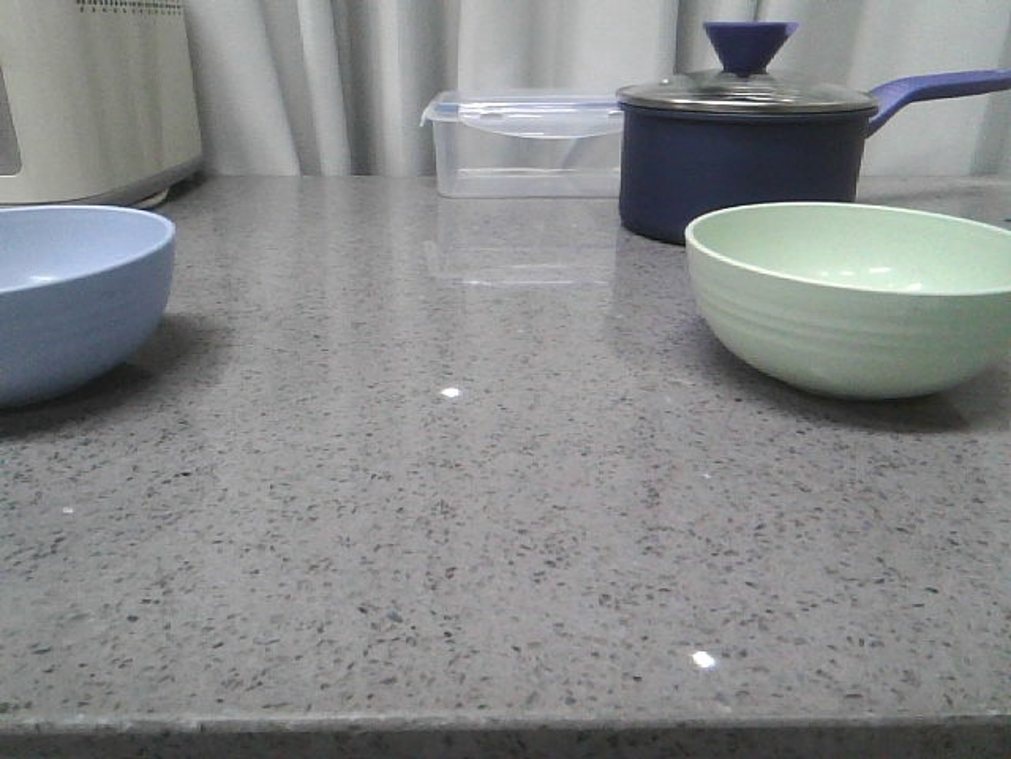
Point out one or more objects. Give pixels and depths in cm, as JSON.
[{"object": "blue saucepan with handle", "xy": [722, 136], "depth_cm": 47.3}, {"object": "white curtain", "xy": [291, 87], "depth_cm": 78.9}, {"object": "clear plastic food container", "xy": [541, 144], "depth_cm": 81.6}, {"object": "glass lid with blue knob", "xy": [746, 84], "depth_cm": 51.6}, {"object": "cream white toaster", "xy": [103, 95], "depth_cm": 52.2}]
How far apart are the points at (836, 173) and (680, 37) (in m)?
0.33
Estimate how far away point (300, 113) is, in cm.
79.8
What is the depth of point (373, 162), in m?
0.82
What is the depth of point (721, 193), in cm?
48.3
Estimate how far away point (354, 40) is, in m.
0.80
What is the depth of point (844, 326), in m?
0.26
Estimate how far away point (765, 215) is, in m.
0.37
